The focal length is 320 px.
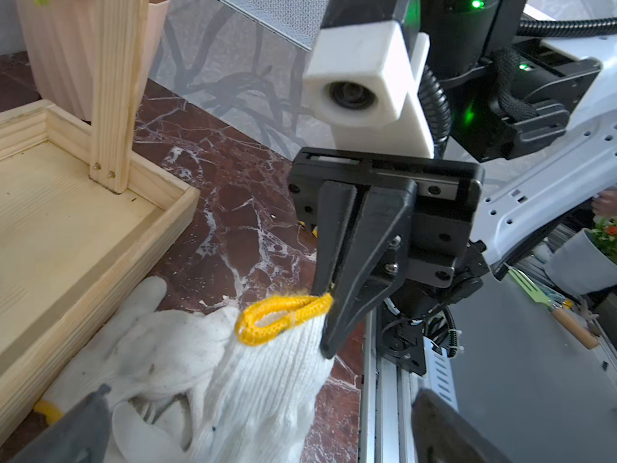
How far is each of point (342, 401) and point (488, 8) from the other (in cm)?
34.5

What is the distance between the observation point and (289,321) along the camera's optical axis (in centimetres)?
12.4

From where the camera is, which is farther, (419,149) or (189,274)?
(189,274)

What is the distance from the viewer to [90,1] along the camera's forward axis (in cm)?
33.7

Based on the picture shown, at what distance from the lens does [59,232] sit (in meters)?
0.310

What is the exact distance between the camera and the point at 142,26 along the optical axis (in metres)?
0.280

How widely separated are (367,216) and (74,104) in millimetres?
488

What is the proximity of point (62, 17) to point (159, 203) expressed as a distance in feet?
0.786

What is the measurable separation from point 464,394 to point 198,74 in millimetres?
745

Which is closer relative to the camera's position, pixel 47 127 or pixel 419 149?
pixel 419 149

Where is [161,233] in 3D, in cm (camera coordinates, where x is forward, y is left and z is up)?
(32.4, 16.1, -0.2)

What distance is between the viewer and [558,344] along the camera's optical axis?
0.686 metres

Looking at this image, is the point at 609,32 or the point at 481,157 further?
the point at 609,32

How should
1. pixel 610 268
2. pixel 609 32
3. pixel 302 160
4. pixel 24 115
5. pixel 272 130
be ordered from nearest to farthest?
pixel 302 160 → pixel 609 32 → pixel 24 115 → pixel 272 130 → pixel 610 268

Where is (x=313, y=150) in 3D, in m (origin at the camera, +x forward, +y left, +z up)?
(0.203, -0.002, 0.048)

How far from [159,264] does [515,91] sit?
36.4 centimetres

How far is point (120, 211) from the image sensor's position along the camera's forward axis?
14.53 inches

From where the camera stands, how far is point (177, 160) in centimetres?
49.9

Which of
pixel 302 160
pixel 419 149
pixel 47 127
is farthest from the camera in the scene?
pixel 47 127

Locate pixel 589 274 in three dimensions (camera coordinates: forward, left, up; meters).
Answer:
(0.839, -0.633, -0.092)

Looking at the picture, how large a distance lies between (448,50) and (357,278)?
0.443 ft

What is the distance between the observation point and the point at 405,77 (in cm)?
12.4

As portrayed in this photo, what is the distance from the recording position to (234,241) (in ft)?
1.454
